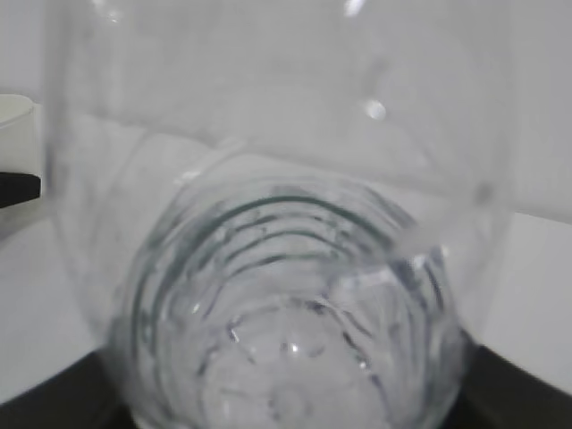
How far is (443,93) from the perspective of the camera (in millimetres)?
453

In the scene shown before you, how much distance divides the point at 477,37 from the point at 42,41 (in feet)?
1.764

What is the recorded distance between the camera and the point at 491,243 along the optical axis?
0.428 meters

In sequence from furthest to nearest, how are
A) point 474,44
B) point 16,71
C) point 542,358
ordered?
1. point 16,71
2. point 474,44
3. point 542,358

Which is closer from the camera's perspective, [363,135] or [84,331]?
[84,331]

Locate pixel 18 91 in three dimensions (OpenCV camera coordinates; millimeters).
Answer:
(-393, -157, 645)

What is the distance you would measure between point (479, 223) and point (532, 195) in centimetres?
10.0

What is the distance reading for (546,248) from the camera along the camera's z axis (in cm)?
43.0

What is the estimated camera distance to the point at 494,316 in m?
0.358

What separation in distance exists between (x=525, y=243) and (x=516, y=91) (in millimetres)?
151

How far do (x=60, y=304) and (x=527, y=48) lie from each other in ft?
1.535

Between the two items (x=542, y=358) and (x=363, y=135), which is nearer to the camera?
(x=542, y=358)

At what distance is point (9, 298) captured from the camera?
353 millimetres

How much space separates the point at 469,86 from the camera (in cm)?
44.5

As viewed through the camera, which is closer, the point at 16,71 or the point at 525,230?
the point at 525,230

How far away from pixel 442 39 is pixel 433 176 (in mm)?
139

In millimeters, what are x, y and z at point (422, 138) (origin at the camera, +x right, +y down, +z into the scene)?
(144, -65, 472)

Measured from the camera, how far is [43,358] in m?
0.311

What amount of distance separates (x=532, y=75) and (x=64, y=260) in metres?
0.468

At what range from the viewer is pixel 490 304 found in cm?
36.9

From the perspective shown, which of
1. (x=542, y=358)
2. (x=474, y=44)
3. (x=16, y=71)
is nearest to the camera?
(x=542, y=358)

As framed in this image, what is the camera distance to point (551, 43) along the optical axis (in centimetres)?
40.7

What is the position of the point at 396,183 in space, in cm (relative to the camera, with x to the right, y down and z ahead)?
(11.9, -1.7, 48.1)
